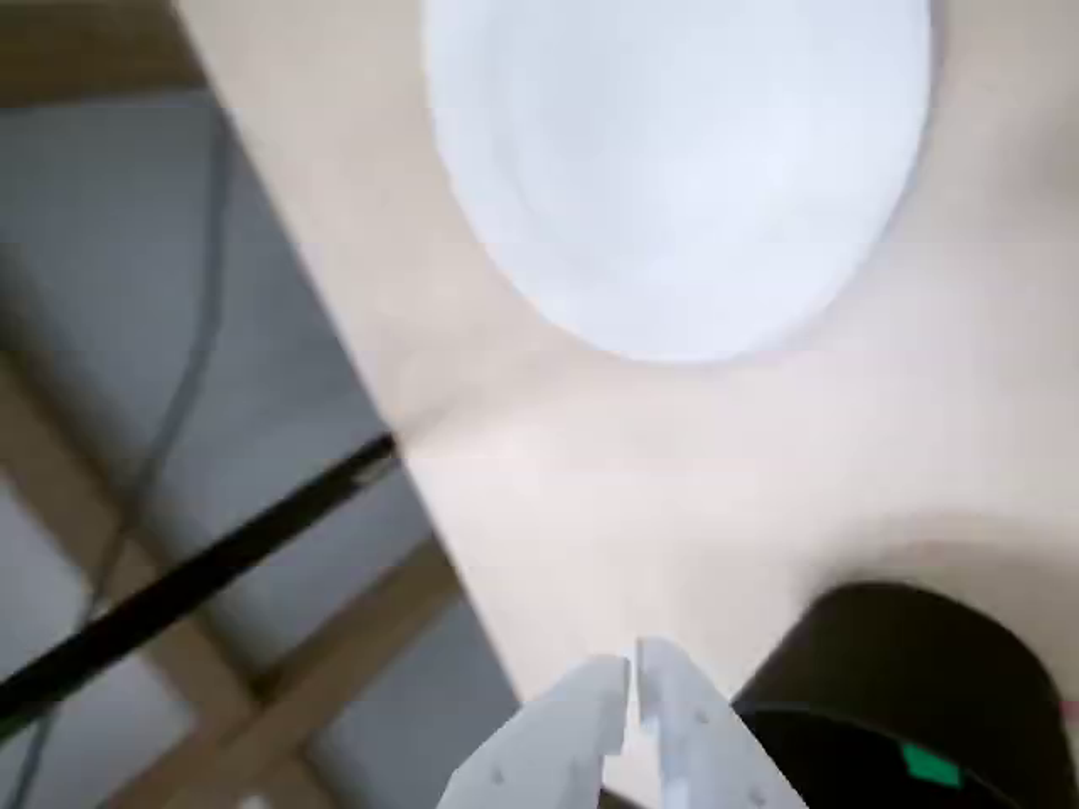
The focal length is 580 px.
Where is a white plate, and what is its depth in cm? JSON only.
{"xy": [675, 152], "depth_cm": 19.8}
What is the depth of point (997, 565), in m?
0.20
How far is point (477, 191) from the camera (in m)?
0.24
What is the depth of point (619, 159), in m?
0.21
